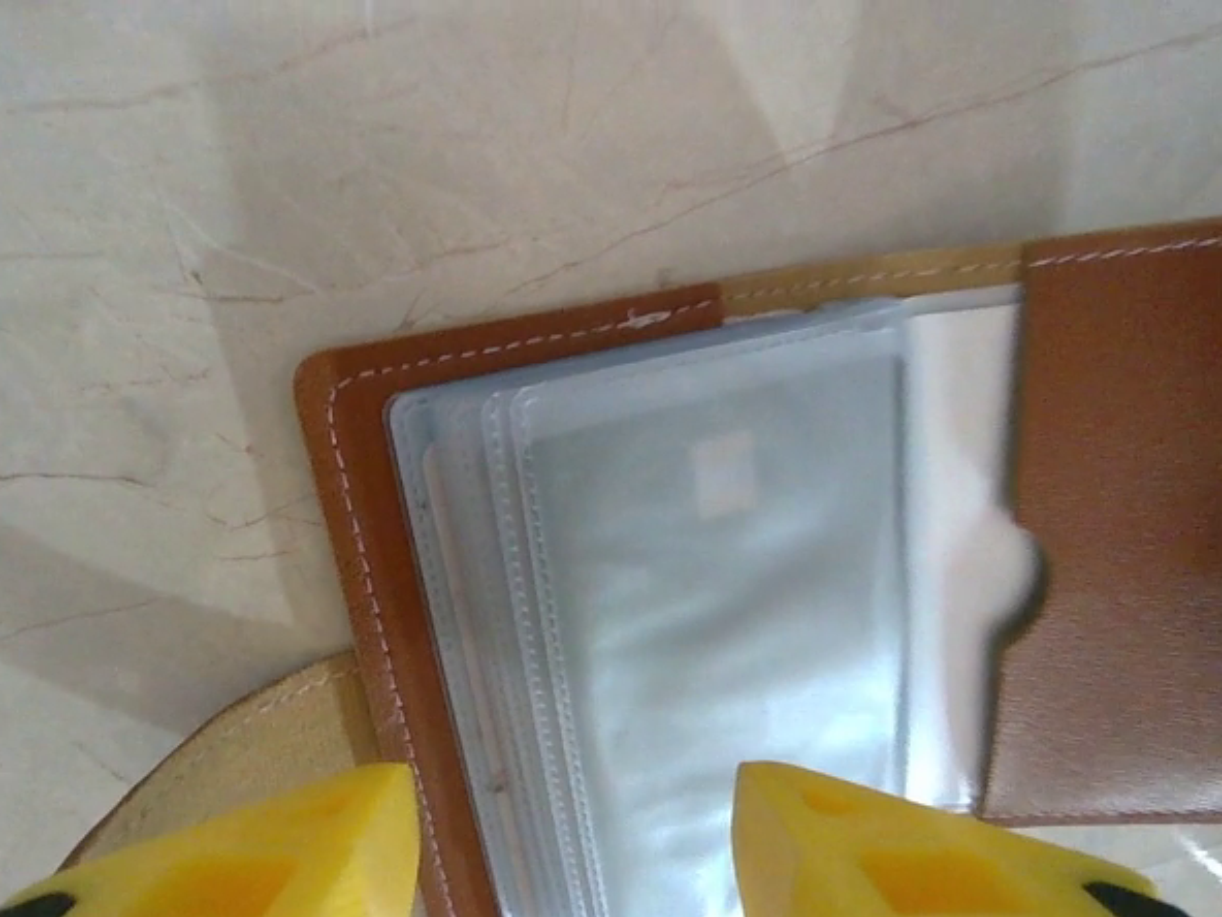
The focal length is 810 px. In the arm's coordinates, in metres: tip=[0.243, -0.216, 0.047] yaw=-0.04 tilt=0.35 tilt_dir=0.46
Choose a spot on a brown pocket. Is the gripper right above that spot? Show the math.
Brown pocket: pixel (1130, 517)
Where the gripper would land: (526, 710)
Gap right in the picture ~ 0.091 m
Gap up in the picture ~ 0.022 m
Picture right, in the arm's axes = (cos(yaw), sin(yaw)) = (cos(-0.04), sin(-0.04)) = (0.999, -0.040)
Picture up, in the arm's axes = (-sin(yaw), cos(yaw)) = (0.040, 0.999)
Move = gap right * picture right + gap up * picture up = 0.091 * (0.999, -0.040) + 0.022 * (0.040, 0.999) = (0.092, 0.018) m
New position = tip + move = (0.243, -0.216) + (0.092, 0.018) = (0.335, -0.198) m
Length of the move = sqrt(0.092**2 + 0.018**2) = 0.094 m
Lined up (within 0.02 m)? 0.094 >= 0.02, so no
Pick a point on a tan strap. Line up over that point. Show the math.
Tan strap: pixel (230, 744)
Where the gripper would land: (526, 710)
Gap right in the picture ~ -0.040 m
Gap up in the picture ~ -0.005 m
Picture right, in the arm's axes = (cos(yaw), sin(yaw)) = (cos(-0.04), sin(-0.04)) = (0.999, -0.040)
Picture up, in the arm's axes = (-sin(yaw), cos(yaw)) = (0.040, 0.999)
Move = gap right * picture right + gap up * picture up = -0.040 * (0.999, -0.040) + (-0.005) * (0.040, 0.999) = (-0.040, -0.003) m
New position = tip + move = (0.243, -0.216) + (-0.040, -0.003) = (0.203, -0.219) m
Length of the move = sqrt((-0.040)**2 + (-0.003)**2) = 0.040 m
Lined up already (within 0.02 m)? 0.040 >= 0.02, so no
